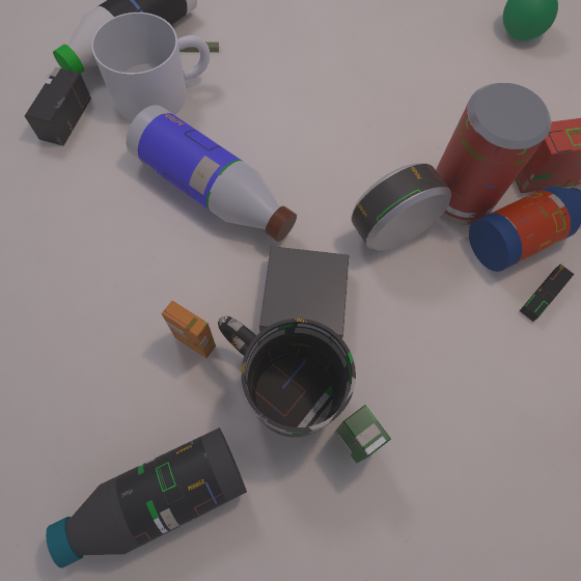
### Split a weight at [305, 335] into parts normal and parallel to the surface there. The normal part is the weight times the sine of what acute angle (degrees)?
4

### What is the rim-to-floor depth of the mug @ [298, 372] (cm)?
7.5

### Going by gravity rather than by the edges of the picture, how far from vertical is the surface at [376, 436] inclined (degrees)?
90

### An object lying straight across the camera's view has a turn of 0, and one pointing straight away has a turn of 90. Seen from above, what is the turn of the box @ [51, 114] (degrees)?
74

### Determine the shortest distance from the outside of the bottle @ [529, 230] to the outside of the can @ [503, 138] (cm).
0.5

